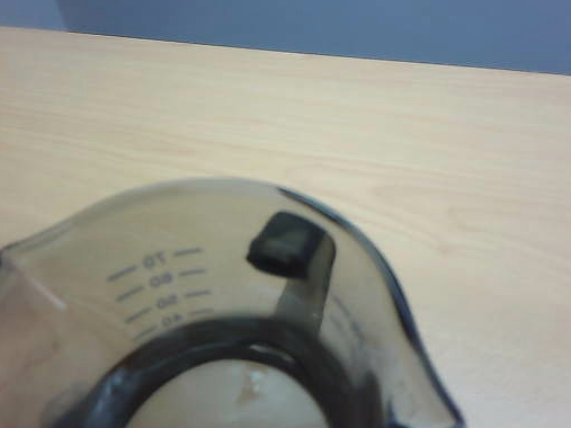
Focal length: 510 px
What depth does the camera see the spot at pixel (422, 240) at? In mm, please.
That's 307 millimetres.
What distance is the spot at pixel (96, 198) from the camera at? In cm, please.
I'd say 37.2 centimetres.
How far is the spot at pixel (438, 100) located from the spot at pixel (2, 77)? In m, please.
Straight line: 0.466 metres.
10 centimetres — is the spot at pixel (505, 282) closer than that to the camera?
no
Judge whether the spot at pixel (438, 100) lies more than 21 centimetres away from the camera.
yes
